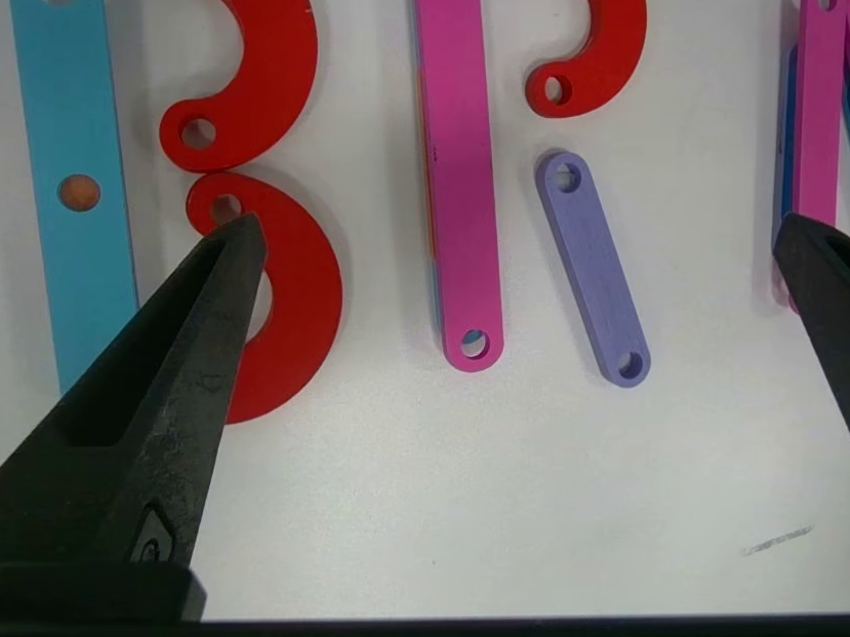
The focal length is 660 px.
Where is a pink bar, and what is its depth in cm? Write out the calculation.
Pixel: (450, 25)
Endpoints: (427, 158), (490, 154)
Size in the image = sqrt((490 - 427)^2 + (158 - 154)^2) = 63 px
Actual size ≈ 2.0 cm
Distance from the camera = focal length * actual size / size in the image = 660 * 2.0 / 63 = 21.0 cm
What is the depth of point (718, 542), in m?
0.266
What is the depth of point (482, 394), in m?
0.224
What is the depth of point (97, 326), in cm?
17.0
